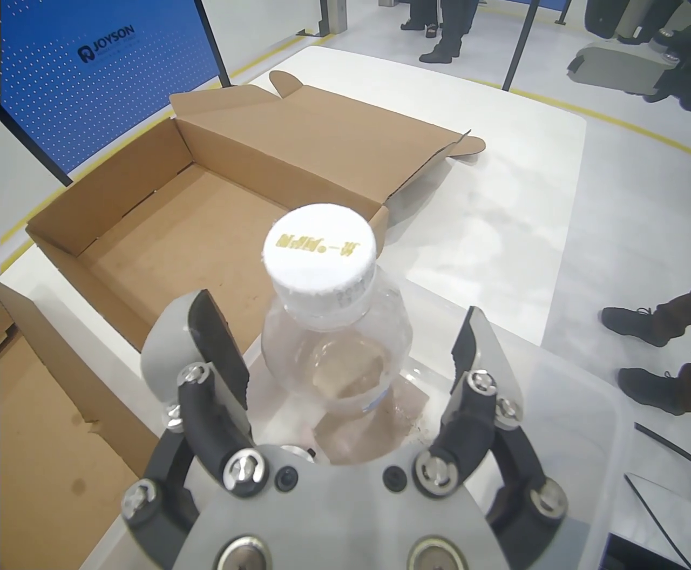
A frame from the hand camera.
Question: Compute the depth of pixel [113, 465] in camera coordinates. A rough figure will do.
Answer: 8 inches

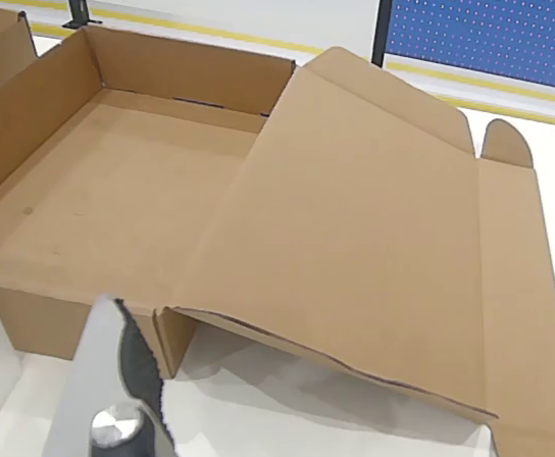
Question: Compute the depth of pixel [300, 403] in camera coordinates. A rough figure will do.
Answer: 12 inches

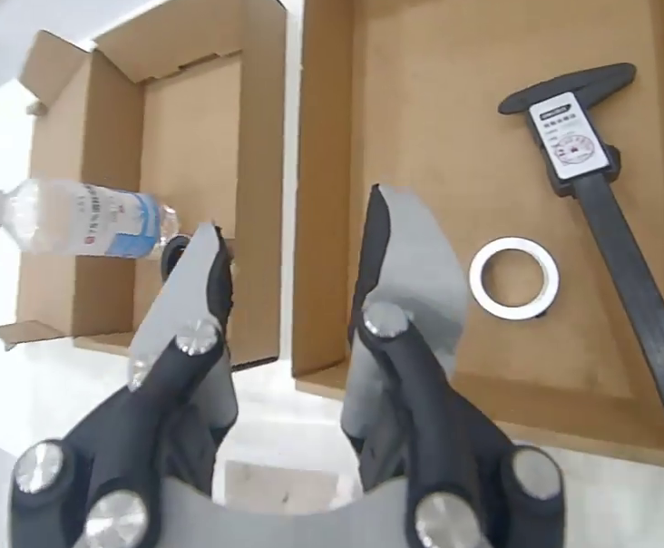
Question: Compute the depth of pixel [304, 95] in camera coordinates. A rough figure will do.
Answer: 12 inches

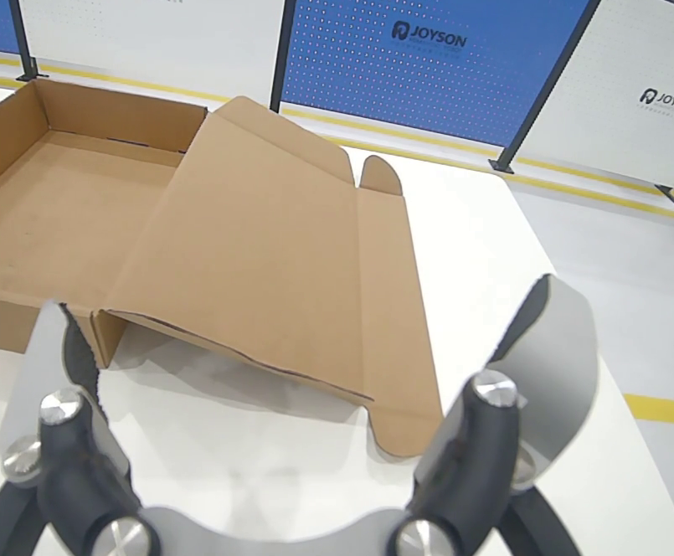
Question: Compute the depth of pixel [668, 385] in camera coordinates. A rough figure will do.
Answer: 64 inches

